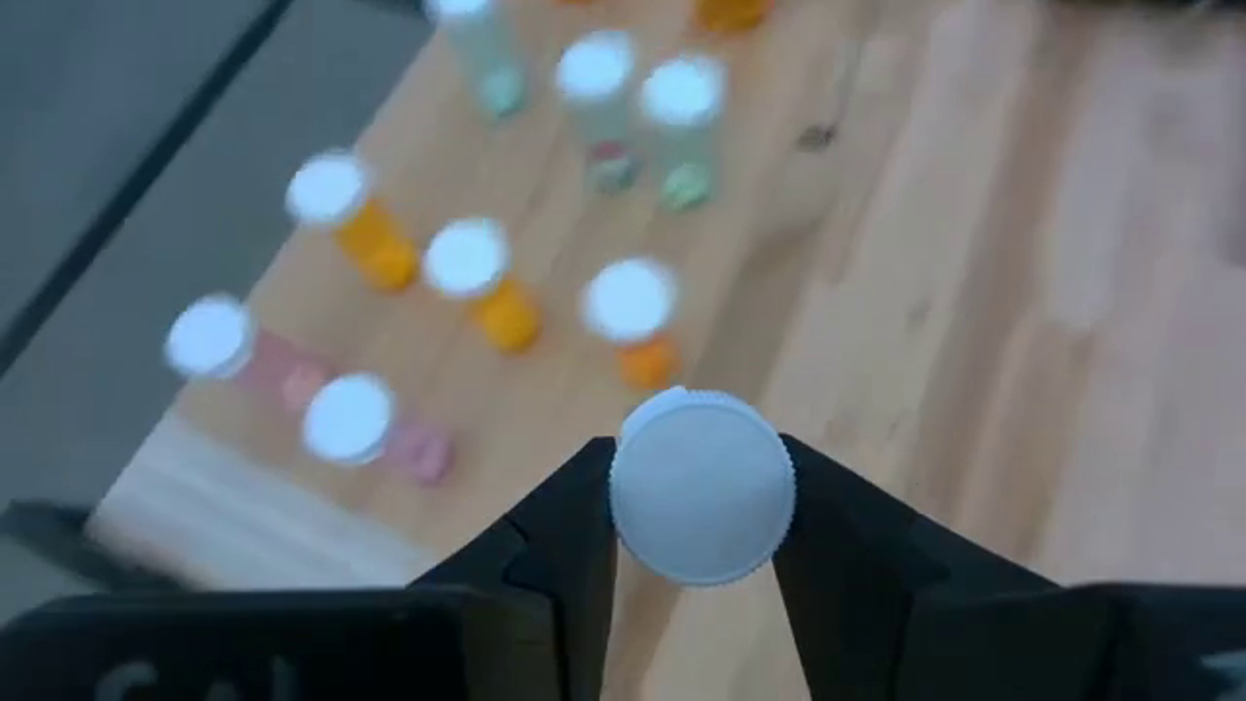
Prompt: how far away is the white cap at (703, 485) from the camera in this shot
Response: Depth: 8.8 centimeters.

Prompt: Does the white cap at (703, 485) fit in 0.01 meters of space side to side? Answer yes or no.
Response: no

